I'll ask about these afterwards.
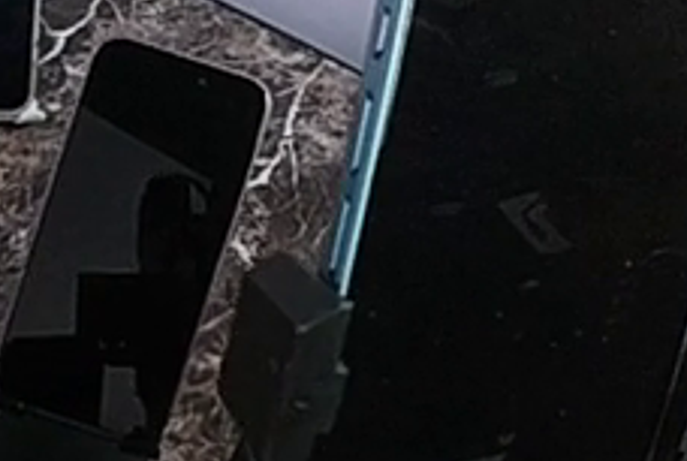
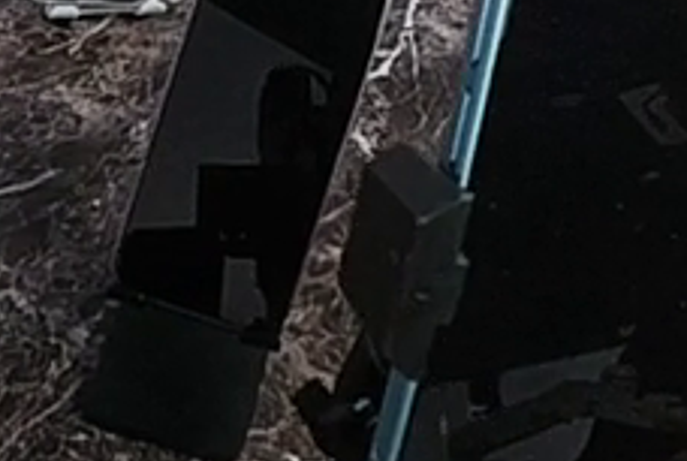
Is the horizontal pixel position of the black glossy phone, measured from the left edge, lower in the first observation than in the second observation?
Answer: yes
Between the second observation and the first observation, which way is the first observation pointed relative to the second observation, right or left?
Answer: right
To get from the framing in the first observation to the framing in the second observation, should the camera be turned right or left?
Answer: left
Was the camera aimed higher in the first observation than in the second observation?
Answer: yes
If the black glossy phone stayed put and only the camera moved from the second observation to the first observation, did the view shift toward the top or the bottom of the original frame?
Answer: the top
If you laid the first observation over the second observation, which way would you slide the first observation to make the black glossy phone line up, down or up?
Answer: up
